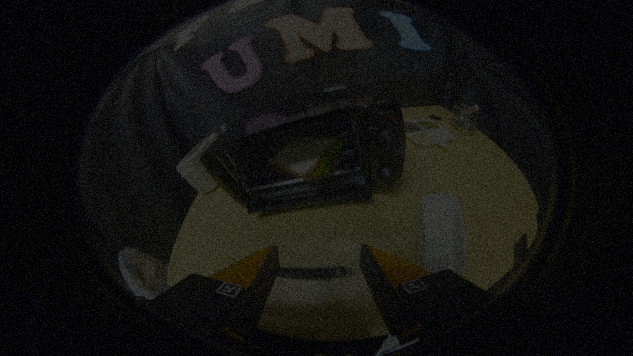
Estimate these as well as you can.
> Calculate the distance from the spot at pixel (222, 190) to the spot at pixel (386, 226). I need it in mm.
Roughly 509mm
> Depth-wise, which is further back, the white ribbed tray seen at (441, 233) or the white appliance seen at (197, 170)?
The white appliance
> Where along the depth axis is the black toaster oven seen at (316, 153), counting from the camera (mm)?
Roughly 273mm
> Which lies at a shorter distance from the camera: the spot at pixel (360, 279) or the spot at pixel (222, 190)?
The spot at pixel (360, 279)
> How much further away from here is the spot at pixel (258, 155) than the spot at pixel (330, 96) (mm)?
Roughly 133mm
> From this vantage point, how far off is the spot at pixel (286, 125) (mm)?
Roughly 204mm
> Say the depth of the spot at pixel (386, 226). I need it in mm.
Roughly 259mm
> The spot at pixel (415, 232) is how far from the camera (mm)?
Roughly 230mm
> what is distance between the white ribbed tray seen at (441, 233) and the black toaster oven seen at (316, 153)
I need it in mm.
Roughly 267mm
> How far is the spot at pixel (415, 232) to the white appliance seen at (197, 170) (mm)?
Roughly 638mm
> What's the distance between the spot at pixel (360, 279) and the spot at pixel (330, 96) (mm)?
Roughly 357mm
